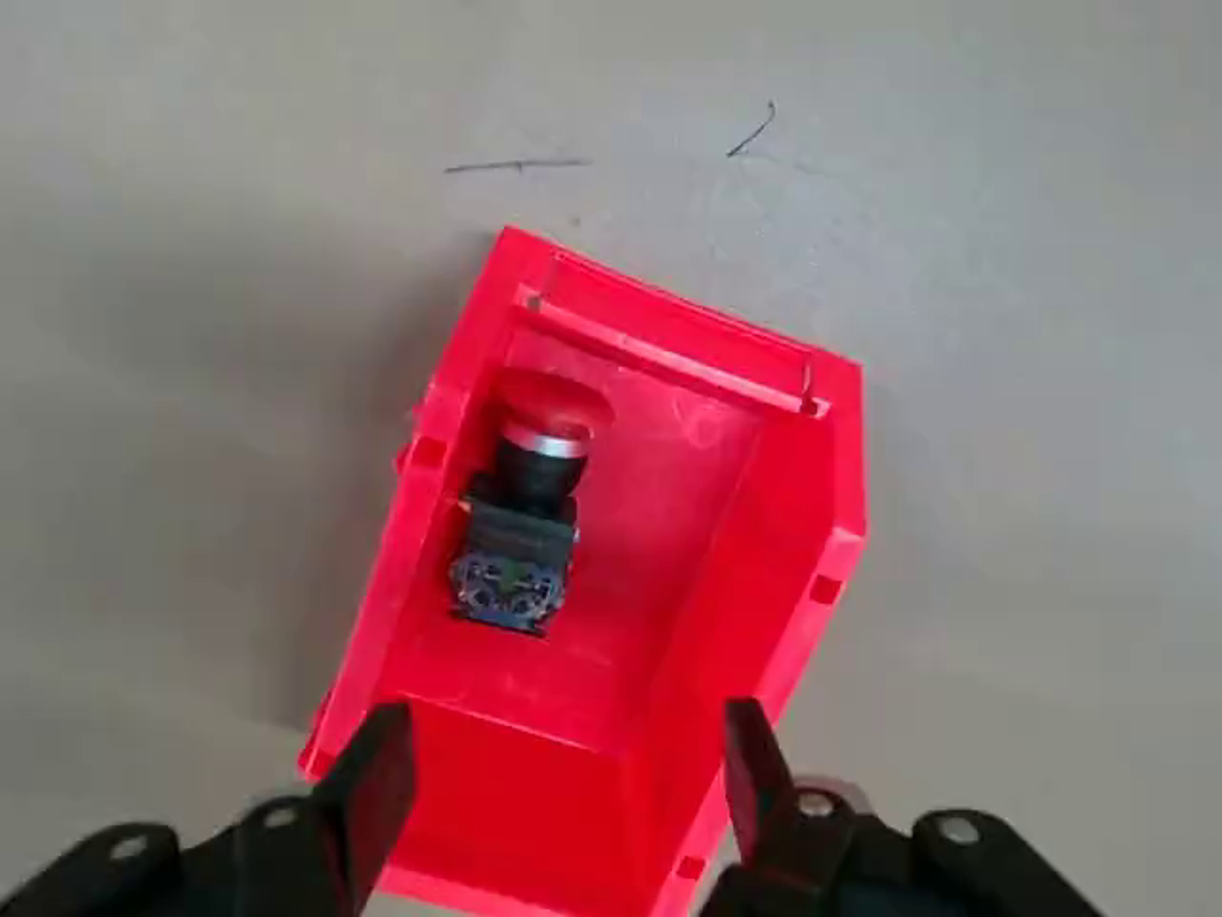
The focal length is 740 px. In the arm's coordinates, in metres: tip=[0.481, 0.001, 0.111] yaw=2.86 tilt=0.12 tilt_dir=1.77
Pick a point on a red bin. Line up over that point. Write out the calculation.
Red bin: pixel (631, 652)
Spot straight below the gripper: (572, 592)
Error right in the picture ≈ 0.019 m
Error up in the picture ≈ -0.034 m
Picture right, in the arm's axes = (cos(yaw), sin(yaw)) = (cos(2.86), sin(2.86)) = (-0.961, 0.278)
Picture up, in the arm's axes = (-sin(yaw), cos(yaw)) = (-0.278, -0.961)
Move = error right · picture right + error up · picture up = 0.019 · (-0.961, 0.278) + (-0.034) · (-0.278, -0.961) = (-0.009, 0.038) m
New position = tip + move = (0.481, 0.001) + (-0.009, 0.038) = (0.472, 0.039) m
Distance to move = √((-0.009)² + 0.038²) = 0.039 m
Already lined up (within 0.02 m)? 0.039 ≥ 0.02, so no
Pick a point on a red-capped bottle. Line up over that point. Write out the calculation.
Red-capped bottle: pixel (526, 512)
Spot straight below the gripper: (572, 592)
Error right in the picture ≈ -0.014 m
Error up in the picture ≈ 0.025 m
Picture right, in the arm's axes = (cos(yaw), sin(yaw)) = (cos(2.86), sin(2.86)) = (-0.961, 0.278)
Picture up, in the arm's axes = (-sin(yaw), cos(yaw)) = (-0.278, -0.961)
Move = error right · picture right + error up · picture up = -0.014 · (-0.961, 0.278) + 0.025 · (-0.278, -0.961) = (0.007, -0.028) m
New position = tip + move = (0.481, 0.001) + (0.007, -0.028) = (0.488, -0.027) m
Distance to move = √(0.007² + (-0.028)²) = 0.029 m
Already lined up (within 0.02 m)? 0.029 ≥ 0.02, so no
